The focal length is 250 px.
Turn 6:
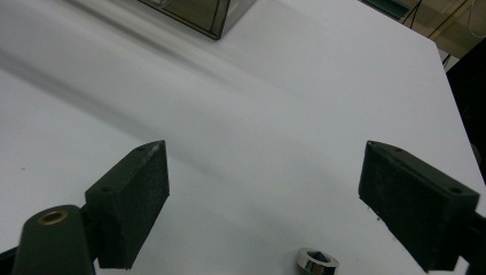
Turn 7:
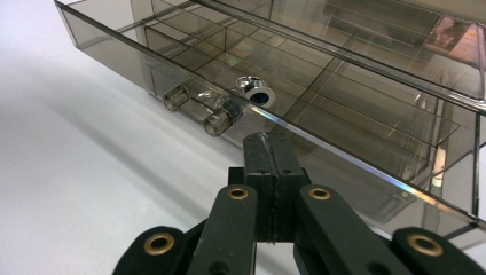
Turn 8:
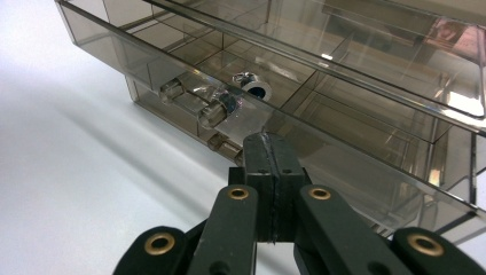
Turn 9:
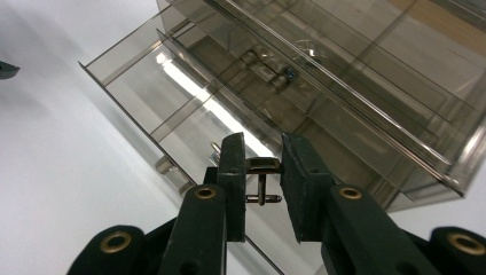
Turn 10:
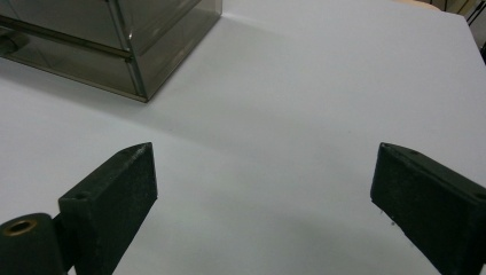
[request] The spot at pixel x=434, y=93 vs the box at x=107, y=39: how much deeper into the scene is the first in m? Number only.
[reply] 0.056
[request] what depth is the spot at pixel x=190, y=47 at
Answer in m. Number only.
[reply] 0.202
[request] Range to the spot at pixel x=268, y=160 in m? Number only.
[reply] 0.147
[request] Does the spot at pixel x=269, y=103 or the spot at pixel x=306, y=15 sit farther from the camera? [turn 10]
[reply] spot at pixel x=306, y=15
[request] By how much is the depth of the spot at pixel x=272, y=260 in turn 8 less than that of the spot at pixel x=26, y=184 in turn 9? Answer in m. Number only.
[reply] 0.047
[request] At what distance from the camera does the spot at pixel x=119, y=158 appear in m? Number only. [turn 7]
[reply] 0.193
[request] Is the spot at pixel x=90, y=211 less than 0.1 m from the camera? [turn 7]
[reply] no
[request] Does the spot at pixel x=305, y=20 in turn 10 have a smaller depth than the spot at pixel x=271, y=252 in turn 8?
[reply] no
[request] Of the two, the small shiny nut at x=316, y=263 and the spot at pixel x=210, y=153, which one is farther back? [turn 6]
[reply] spot at pixel x=210, y=153
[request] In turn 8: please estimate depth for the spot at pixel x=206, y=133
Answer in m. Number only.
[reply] 0.201
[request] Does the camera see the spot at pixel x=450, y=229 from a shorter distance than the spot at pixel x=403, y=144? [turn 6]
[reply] yes
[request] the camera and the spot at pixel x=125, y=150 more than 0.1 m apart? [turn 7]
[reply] yes
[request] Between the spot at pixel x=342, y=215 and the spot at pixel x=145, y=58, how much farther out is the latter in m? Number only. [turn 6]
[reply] 0.023
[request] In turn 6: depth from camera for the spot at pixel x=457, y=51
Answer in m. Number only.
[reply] 1.173
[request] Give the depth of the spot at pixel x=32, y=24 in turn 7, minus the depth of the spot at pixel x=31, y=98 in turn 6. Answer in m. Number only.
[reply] 0.186
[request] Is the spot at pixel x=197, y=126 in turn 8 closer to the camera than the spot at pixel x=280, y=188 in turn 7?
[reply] no
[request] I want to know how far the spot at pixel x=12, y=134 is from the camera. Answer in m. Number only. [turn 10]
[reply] 0.146
